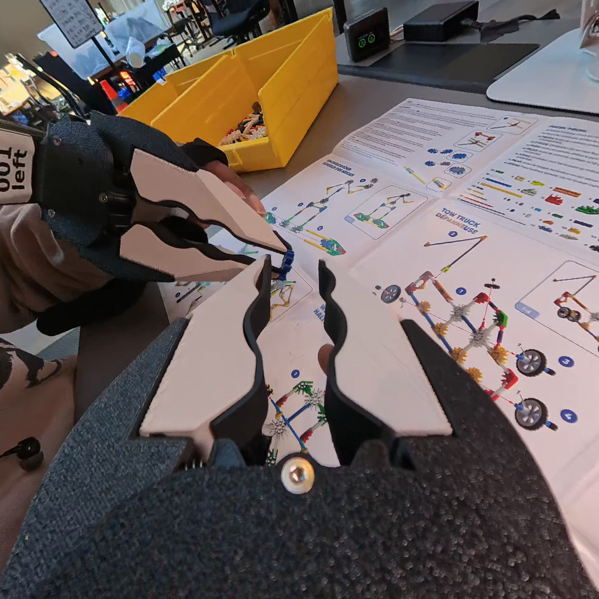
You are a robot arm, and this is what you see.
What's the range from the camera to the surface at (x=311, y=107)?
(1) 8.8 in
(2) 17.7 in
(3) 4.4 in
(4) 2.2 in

(2) 17.7 in

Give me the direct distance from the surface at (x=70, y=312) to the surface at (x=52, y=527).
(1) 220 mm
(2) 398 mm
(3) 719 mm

(2) 398 mm

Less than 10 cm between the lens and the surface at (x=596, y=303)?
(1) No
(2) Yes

(1) No

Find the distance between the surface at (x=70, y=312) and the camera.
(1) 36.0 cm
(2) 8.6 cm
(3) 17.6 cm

(1) 36.0 cm

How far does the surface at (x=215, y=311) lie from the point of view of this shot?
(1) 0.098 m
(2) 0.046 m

(1) 0.098 m

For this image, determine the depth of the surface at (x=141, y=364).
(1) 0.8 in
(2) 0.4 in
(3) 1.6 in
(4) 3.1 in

(4) 3.1 in

